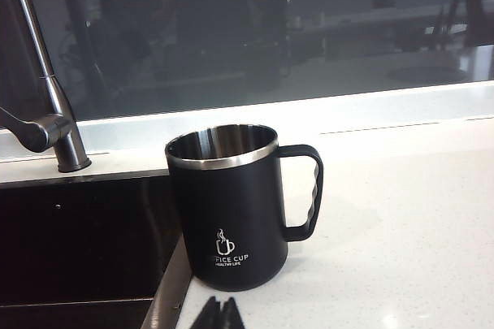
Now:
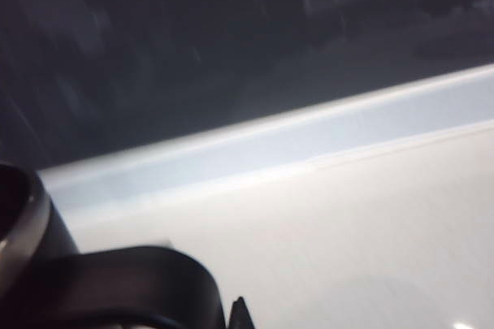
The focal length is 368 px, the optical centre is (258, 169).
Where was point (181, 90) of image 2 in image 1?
[232, 73]
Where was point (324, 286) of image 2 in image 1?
[329, 186]
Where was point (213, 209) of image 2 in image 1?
hidden
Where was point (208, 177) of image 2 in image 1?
hidden
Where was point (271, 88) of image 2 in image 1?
[294, 80]
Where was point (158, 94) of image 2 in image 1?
[215, 73]
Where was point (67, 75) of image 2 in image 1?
[153, 50]
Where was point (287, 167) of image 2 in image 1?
[297, 135]
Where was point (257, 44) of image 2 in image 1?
[290, 49]
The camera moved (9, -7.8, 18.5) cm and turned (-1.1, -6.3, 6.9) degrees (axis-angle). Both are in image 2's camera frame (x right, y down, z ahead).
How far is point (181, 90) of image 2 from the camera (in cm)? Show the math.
Same point in image 1: (232, 73)
Lens distortion: small
With the camera's turn undone = (232, 73) rotated by (1.1, 6.3, -6.9) degrees = (261, 67)
Shift in x = 261 - 181 = 80 px
Pixels from centre = 261 - 258 = 3 px
Depth = (focal length · move right - pixels from centre · move ahead) / shift = (368 · 9 - 3 · 18.5) / 80 = (3312 - 55.5) / 80 = 3256.5 / 80 = 40.7 cm
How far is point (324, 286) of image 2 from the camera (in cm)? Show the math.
Same point in image 1: (329, 186)
Lens distortion: small
With the camera's turn undone = (329, 186) rotated by (1.1, 6.3, -6.9) degrees = (373, 168)
Shift in y = 168 - 286 = -118 px
Pixels from centre = 168 - 169 = -1 px
Depth = (focal length · move down - pixels from centre · move ahead) / shift = (368 · (-7.8) - (-1) · 18.5) / (-118) = (-2870.4 - (-18.5)) / (-118) = -2851.9 / (-118) = 24.2 cm
